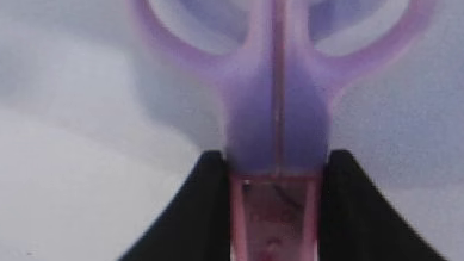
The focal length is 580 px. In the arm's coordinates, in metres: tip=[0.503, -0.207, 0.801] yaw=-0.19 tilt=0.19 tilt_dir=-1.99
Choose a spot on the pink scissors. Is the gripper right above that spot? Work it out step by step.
Pink scissors: at (279, 86)
Spot straight below the gripper: (272, 169)
Offset right in the image ≈ 0.001 m
Offset up in the image ≈ 0.020 m
Image right, in the arm's axes = (cos(yaw), sin(yaw)) = (cos(-0.19), sin(-0.19)) = (0.982, -0.189)
Image up, in the arm's axes = (-sin(yaw), cos(yaw)) = (0.189, 0.982)
Move = offset right × image right + offset up × image up = 0.001 × (0.982, -0.189) + 0.020 × (0.189, 0.982) = (0.005, 0.019) m
Goal = tip + move = (0.503, -0.207) + (0.005, 0.019) = (0.508, -0.188) m
Distance to move = √(0.005² + 0.019²) = 0.01965 m
Lined up (within 0.02 m)? 0.01965 < 0.02, so yes
